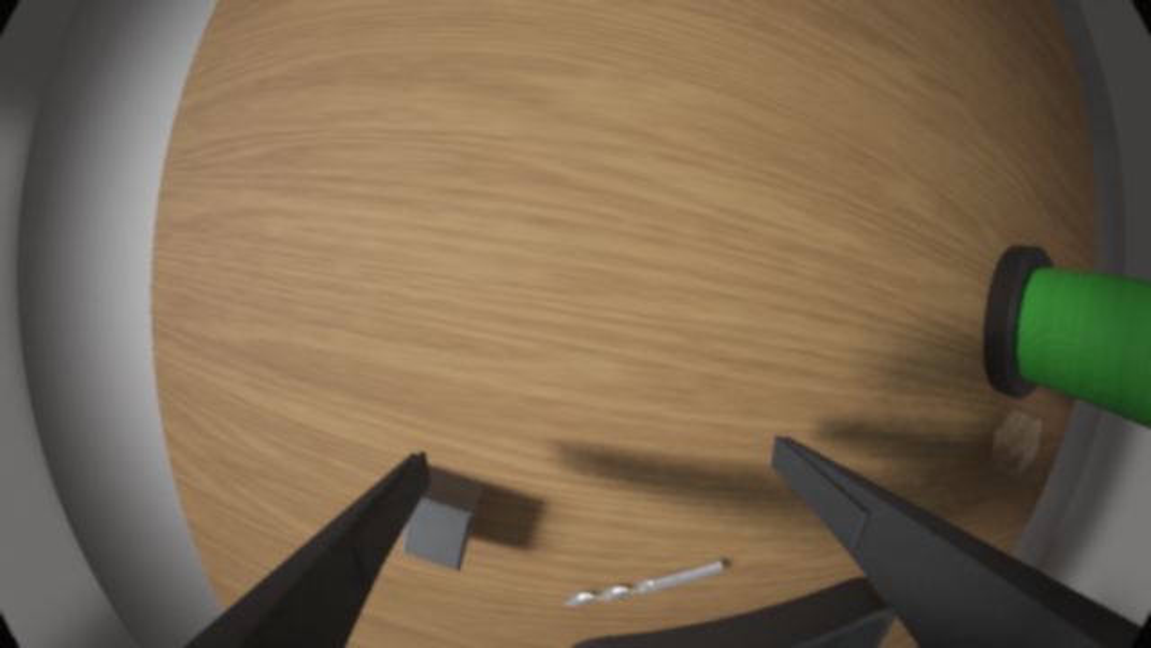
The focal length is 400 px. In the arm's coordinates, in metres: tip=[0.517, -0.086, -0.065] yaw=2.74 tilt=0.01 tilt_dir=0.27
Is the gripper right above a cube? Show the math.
Cube: at (1008, 440)
Going straight down, the gripper lands at: (598, 420)
Offset right in the picture ≈ 0.255 m
Offset up in the picture ≈ -0.042 m
Picture right, in the arm's axes = (cos(yaw), sin(yaw)) = (cos(2.74), sin(2.74)) = (-0.920, 0.391)
Picture up, in the arm's axes = (-sin(yaw), cos(yaw)) = (-0.391, -0.920)
Move = offset right × picture right + offset up × picture up = 0.255 × (-0.920, 0.391) + (-0.042) × (-0.391, -0.920) = (-0.218, 0.138) m
Goal = tip + move = (0.517, -0.086) + (-0.218, 0.138) = (0.299, 0.052) m
Distance to move = √((-0.218)² + 0.138²) = 0.258 m
Lined up (within 0.02 m)? 0.258 ≥ 0.02, so no
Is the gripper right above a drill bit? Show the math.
Drill bit: at (648, 584)
Going straight down, the gripper lands at: (598, 420)
Offset right in the picture ≈ 0.022 m
Offset up in the picture ≈ -0.079 m
Picture right, in the arm's axes = (cos(yaw), sin(yaw)) = (cos(2.74), sin(2.74)) = (-0.920, 0.391)
Picture up, in the arm's axes = (-sin(yaw), cos(yaw)) = (-0.391, -0.920)
Move = offset right × picture right + offset up × picture up = 0.022 × (-0.920, 0.391) + (-0.079) × (-0.391, -0.920) = (0.011, 0.081) m
Goal = tip + move = (0.517, -0.086) + (0.011, 0.081) = (0.528, -0.005) m
Distance to move = √(0.011² + 0.081²) = 0.082 m
Lined up (within 0.02 m)? 0.082 ≥ 0.02, so no
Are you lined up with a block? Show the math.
Block: at (443, 519)
Going straight down, the gripper lands at: (598, 420)
Offset right in the picture ≈ -0.053 m
Offset up in the picture ≈ -0.027 m
Picture right, in the arm's axes = (cos(yaw), sin(yaw)) = (cos(2.74), sin(2.74)) = (-0.920, 0.391)
Picture up, in the arm's axes = (-sin(yaw), cos(yaw)) = (-0.391, -0.920)
Move = offset right × picture right + offset up × picture up = -0.053 × (-0.920, 0.391) + (-0.027) × (-0.391, -0.920) = (0.059, 0.004) m
Goal = tip + move = (0.517, -0.086) + (0.059, 0.004) = (0.576, -0.082) m
Distance to move = √(0.059² + 0.004²) = 0.059 m
Lined up (within 0.02 m)? 0.059 ≥ 0.02, so no
